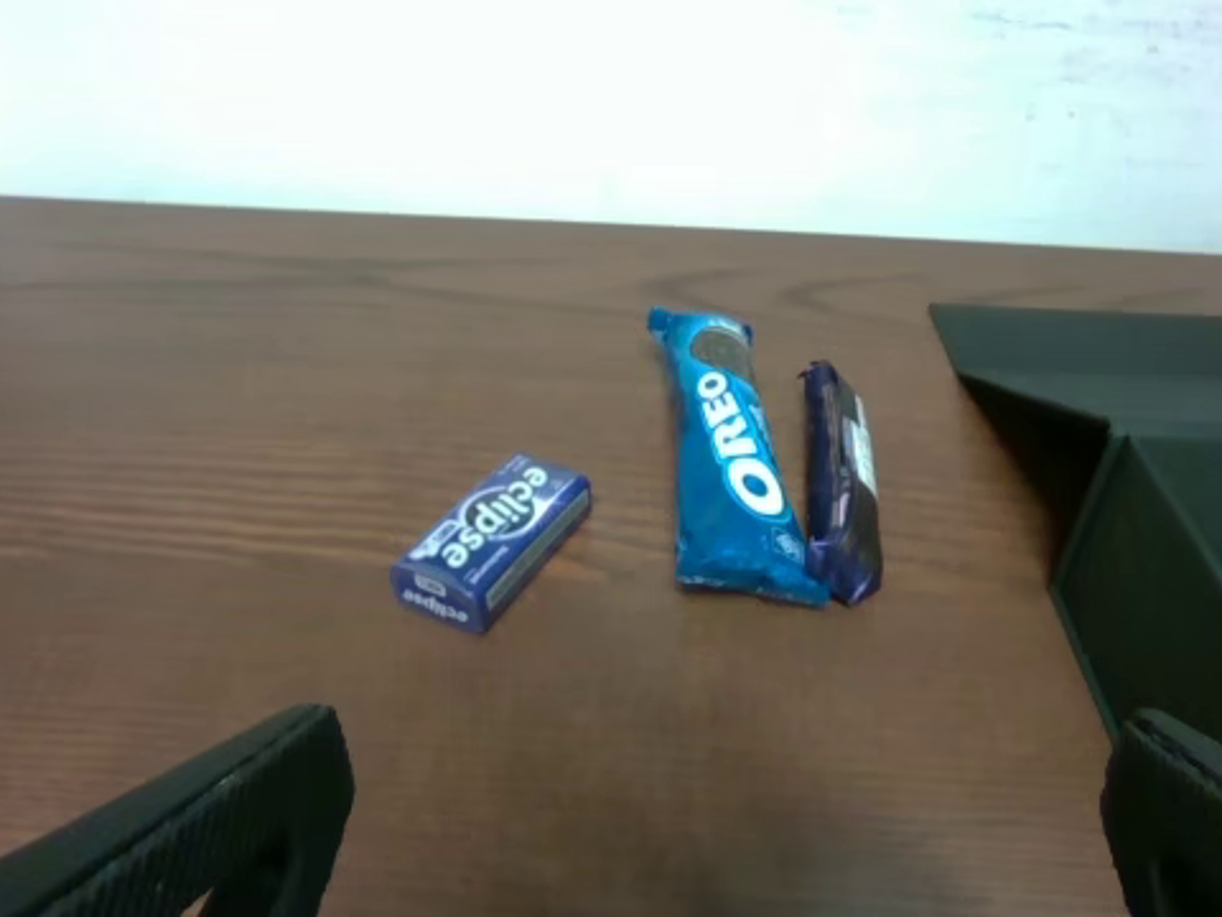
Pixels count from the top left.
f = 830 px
Tell me how far into the scene the blue Oreo packet near [742, 546] sits, measured from the camera. From the lens, the blue Oreo packet near [742, 546] is about 30.0cm away.
Can you estimate how long the small blue Eclipse gum packet near [474, 561] is? Taking its longest dimension, the small blue Eclipse gum packet near [474, 561] measures about 7.8cm.
The small blue Eclipse gum packet near [474, 561] less wide than 2cm? no
